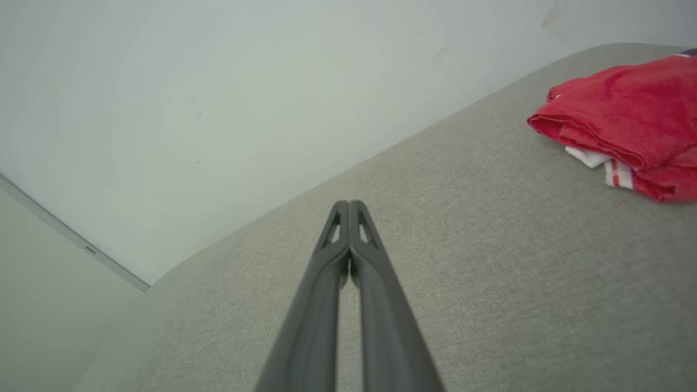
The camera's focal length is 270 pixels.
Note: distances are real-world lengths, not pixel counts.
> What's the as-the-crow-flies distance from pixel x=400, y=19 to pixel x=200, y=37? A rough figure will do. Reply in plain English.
In the real scene, pixel x=400, y=19 and pixel x=200, y=37 are separated by 42 centimeters, point to point.
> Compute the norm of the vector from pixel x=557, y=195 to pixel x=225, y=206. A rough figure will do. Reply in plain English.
The 3D distance between pixel x=557, y=195 and pixel x=225, y=206 comes to 79 centimeters.
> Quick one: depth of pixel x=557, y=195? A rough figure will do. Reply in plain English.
Pixel x=557, y=195 appears at a camera distance of 21 centimeters.
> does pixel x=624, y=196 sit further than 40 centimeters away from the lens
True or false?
false
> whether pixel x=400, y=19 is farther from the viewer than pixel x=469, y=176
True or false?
true
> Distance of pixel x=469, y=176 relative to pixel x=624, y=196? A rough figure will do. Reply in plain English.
The vector from pixel x=624, y=196 to pixel x=469, y=176 has a length of 12 centimeters.
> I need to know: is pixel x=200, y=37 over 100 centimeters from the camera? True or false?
false
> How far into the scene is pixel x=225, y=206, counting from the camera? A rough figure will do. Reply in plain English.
The image puts pixel x=225, y=206 at a depth of 79 centimeters.
